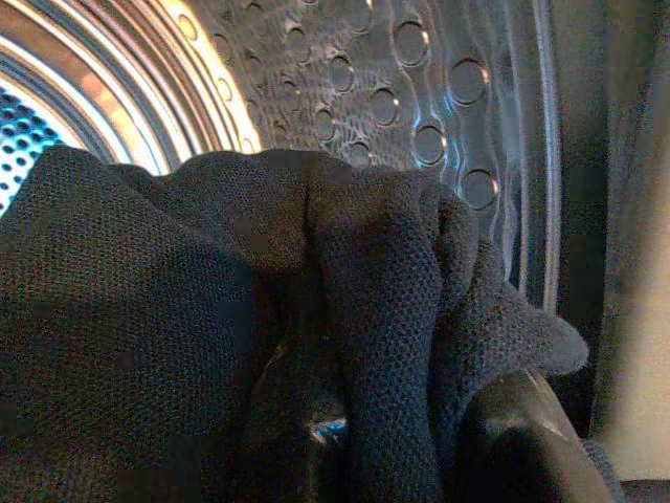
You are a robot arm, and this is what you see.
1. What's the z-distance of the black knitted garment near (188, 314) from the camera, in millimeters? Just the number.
70
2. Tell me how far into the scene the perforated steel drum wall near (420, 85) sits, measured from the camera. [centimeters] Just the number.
23.8
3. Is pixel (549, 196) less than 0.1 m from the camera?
no
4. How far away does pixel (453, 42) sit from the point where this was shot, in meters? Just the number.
0.205
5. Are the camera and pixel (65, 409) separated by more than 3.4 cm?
yes
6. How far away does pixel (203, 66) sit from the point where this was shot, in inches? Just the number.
15.9
